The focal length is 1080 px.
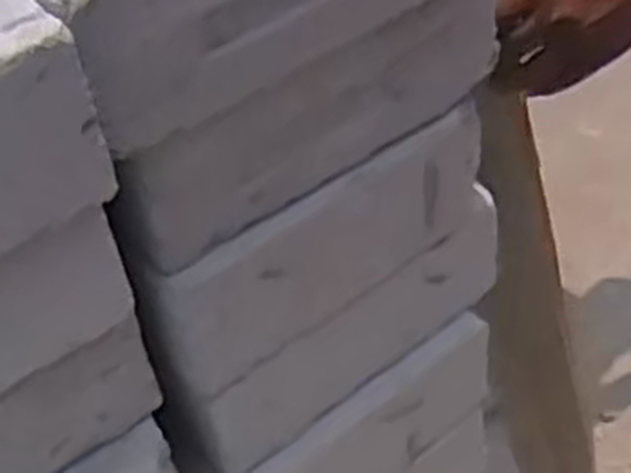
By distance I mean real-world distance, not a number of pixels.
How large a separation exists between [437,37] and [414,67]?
0.058 feet

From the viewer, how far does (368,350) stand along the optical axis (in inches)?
23.26

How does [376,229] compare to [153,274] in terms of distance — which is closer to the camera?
[153,274]

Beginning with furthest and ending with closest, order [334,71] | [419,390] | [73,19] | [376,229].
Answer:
[419,390], [376,229], [334,71], [73,19]

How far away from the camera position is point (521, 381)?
1134mm

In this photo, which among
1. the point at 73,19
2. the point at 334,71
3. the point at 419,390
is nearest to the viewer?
the point at 73,19

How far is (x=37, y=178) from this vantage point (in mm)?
374

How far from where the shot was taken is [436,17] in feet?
1.563

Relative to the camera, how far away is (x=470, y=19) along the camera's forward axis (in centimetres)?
49.7

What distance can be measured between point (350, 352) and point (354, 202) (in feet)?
0.320

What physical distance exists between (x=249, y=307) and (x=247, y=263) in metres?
0.025

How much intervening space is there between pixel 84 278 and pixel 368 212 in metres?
0.159

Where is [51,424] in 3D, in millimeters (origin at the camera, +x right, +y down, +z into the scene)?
(-114, 81, 472)

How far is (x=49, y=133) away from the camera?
1.206 feet

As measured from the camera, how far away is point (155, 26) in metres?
0.383

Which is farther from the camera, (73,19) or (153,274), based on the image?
(153,274)

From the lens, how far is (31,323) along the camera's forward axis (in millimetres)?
424

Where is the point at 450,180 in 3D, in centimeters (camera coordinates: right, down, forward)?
(7.0, -2.9, 55.8)

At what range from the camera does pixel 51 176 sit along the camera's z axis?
14.85 inches

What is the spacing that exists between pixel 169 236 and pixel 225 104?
0.067 metres

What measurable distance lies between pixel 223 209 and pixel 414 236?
0.133m

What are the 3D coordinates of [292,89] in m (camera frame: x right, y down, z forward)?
(-0.009, -0.061, 0.447)

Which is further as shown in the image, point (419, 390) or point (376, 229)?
point (419, 390)
